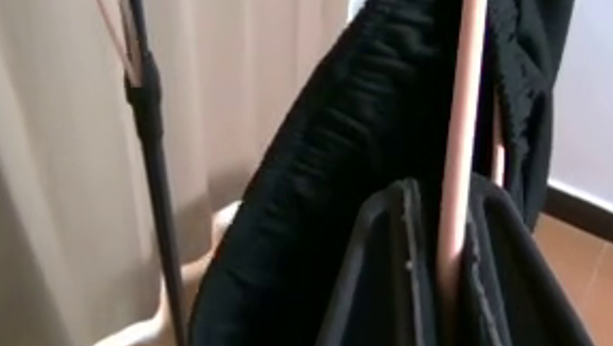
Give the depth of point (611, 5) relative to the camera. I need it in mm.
~1306 millimeters

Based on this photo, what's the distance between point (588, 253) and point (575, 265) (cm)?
~4.6 centimeters

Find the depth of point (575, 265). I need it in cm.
~160.8 centimeters

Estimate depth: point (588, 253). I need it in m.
~1.612 meters

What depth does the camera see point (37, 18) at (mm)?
~870 millimeters

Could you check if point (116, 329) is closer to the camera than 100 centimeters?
no

